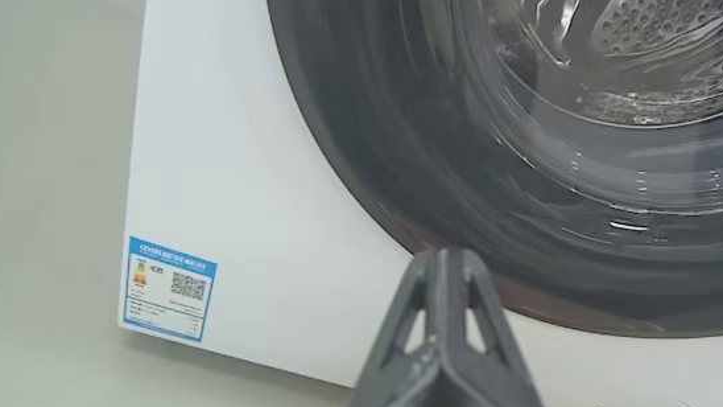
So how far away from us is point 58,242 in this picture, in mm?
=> 628 millimetres
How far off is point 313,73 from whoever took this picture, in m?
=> 0.352 metres
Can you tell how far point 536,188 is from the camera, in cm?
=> 40.1 centimetres
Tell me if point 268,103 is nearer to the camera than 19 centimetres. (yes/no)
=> no
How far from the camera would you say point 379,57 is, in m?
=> 0.354 metres
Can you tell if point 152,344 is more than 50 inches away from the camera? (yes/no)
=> no
